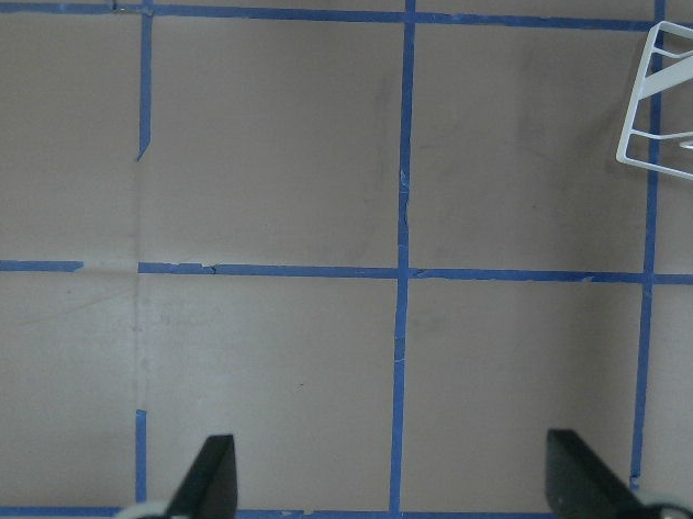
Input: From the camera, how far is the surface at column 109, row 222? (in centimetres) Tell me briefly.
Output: It's 48.1 cm away.
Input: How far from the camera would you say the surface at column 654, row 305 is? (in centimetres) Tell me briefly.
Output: Close to 49.3 cm.
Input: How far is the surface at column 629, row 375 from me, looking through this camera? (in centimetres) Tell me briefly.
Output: The depth is 49.7 cm.
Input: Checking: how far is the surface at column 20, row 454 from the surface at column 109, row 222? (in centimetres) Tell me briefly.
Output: Roughly 24.3 cm.
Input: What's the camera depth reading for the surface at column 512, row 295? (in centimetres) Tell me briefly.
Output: The surface at column 512, row 295 sits about 49.1 cm away.
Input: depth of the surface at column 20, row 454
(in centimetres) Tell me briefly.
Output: Roughly 49.2 cm from the viewpoint.
